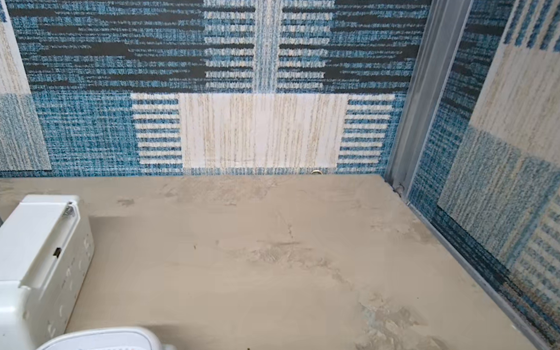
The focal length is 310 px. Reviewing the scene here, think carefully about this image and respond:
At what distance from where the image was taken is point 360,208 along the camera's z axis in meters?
0.42

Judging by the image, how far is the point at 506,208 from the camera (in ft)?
1.24

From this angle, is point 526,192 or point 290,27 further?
point 290,27

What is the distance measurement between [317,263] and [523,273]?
0.21m

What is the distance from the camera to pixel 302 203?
419 millimetres

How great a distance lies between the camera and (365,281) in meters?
0.30

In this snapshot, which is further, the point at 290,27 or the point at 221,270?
the point at 290,27

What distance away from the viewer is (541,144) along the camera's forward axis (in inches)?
13.66

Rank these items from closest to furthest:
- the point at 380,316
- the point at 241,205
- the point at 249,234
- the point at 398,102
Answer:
1. the point at 380,316
2. the point at 249,234
3. the point at 241,205
4. the point at 398,102

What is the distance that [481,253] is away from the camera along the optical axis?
40.7 centimetres

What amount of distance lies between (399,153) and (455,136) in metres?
0.09

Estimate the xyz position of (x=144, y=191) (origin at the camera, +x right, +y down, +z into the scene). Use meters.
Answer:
(-0.188, 0.022, 0.403)

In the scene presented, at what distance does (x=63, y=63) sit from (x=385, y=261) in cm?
47.6

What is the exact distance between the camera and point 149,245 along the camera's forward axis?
12.25 inches

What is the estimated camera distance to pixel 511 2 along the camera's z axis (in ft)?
1.27

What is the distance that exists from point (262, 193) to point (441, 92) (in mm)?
283

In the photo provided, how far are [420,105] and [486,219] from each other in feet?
0.58

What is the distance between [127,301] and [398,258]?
27.6 cm

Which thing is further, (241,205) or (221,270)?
(241,205)

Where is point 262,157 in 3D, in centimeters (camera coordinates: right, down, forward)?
(-3.2, -2.4, 51.3)

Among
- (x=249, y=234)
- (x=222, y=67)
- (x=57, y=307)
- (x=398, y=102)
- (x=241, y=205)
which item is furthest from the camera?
(x=398, y=102)

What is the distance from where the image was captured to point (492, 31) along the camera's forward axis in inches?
16.15

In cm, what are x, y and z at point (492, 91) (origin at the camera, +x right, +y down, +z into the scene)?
(23.5, -8.3, 40.4)
